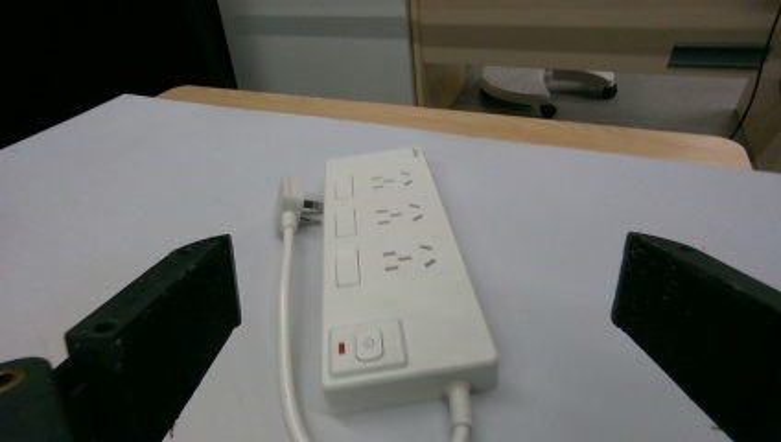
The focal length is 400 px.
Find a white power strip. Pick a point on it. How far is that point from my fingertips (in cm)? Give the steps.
Where the fingertips would meet: at (421, 244), depth ≈ 11.2 cm
White power strip: at (407, 343), depth ≈ 20.0 cm
Ahead = object depth - fingertip depth = 20.0 - 11.2 = 8.8 cm
Right of the fingertips ≈ 0.0 cm
Down from the fingertips ≈ 5.5 cm
Total distance = √(ahead² + right² + down²) = √(8.8² + 0.0² + 5.5²) = 10.4 cm
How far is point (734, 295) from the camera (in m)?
0.067
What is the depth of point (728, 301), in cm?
6.8
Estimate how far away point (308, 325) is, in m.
0.244
